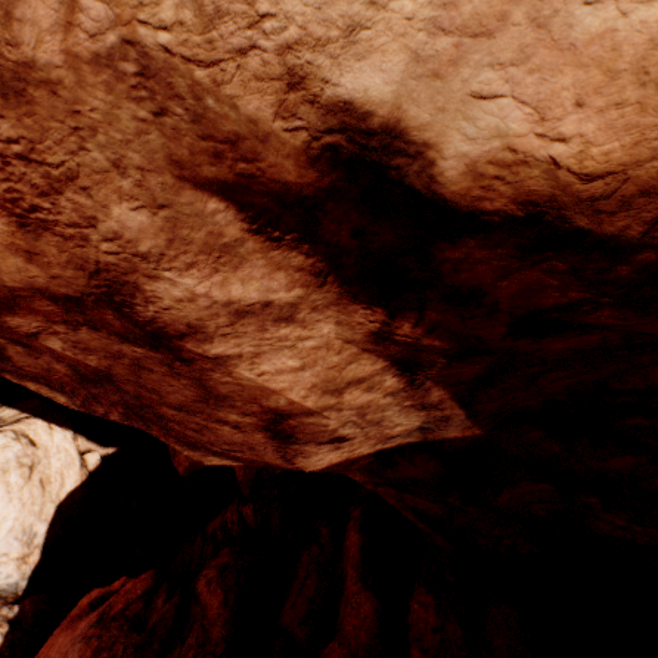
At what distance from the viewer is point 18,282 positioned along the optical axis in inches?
102

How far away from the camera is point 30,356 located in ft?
13.1

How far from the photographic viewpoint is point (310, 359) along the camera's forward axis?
3232mm

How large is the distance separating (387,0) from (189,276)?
155 cm

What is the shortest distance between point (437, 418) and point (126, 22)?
145 inches

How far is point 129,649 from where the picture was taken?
745cm

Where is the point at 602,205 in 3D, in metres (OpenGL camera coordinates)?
(0.98, 0.44, -1.79)

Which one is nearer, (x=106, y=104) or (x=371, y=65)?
(x=371, y=65)

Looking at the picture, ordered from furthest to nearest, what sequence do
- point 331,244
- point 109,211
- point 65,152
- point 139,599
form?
point 139,599 > point 331,244 > point 109,211 > point 65,152

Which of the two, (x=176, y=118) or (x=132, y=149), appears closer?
(x=176, y=118)

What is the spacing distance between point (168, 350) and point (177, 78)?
1918mm

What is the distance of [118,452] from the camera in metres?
15.6

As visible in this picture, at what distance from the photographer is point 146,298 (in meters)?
2.64

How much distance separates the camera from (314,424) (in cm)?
386

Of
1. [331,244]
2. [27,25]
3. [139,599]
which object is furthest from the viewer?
[139,599]

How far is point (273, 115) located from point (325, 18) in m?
0.36

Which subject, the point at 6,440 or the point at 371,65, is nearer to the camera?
the point at 371,65

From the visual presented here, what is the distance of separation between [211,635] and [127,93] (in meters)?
8.55

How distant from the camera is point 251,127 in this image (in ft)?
5.97

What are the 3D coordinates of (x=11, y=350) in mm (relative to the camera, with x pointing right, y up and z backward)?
(-2795, -188, -3940)

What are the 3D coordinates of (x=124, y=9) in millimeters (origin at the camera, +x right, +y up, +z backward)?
(-699, 1086, -1564)

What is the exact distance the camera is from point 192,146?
194cm

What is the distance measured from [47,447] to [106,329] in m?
10.8
